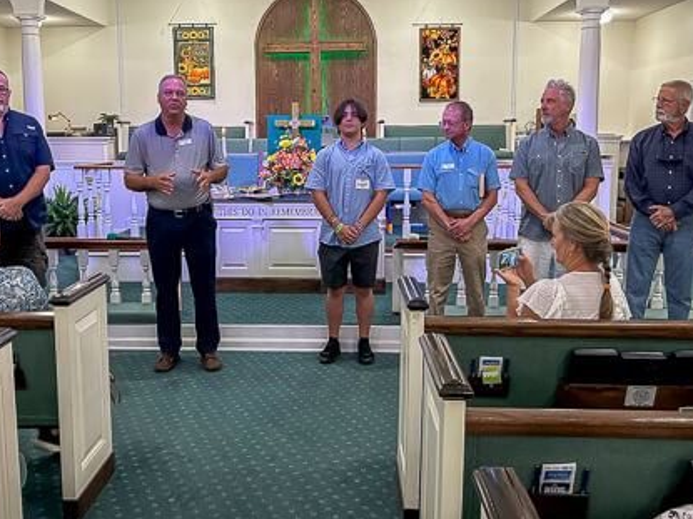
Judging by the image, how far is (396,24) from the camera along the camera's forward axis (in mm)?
10535

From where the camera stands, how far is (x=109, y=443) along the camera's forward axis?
2.81 metres

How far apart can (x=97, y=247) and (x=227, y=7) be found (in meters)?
6.76

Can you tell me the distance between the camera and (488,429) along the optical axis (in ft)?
5.38

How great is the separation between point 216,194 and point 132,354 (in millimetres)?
1812

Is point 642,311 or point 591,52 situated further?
point 591,52

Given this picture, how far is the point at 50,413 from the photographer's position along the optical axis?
2.47 m

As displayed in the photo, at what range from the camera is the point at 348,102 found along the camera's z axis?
3.79 meters

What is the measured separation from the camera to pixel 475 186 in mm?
3879

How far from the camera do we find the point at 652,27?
375 inches

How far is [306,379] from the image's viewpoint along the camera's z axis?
3.87 meters

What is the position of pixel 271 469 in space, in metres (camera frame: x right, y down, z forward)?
(-0.30, 0.84, 2.87)

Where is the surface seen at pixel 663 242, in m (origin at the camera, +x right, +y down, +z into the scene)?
(1.73, -0.09, 3.99)

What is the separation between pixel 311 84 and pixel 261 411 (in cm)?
796

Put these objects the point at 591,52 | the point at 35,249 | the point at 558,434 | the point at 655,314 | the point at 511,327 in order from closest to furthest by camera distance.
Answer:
the point at 558,434 < the point at 511,327 < the point at 35,249 < the point at 655,314 < the point at 591,52

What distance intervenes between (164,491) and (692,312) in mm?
3985

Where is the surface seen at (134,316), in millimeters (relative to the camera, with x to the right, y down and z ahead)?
(-1438, 385, 4773)

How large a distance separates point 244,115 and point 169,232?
7329mm

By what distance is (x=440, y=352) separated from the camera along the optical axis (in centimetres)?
182

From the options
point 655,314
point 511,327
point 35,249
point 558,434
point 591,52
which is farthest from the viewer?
point 591,52

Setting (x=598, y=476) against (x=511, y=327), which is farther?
(x=511, y=327)

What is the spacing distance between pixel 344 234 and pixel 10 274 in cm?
181

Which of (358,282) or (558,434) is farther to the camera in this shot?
(358,282)
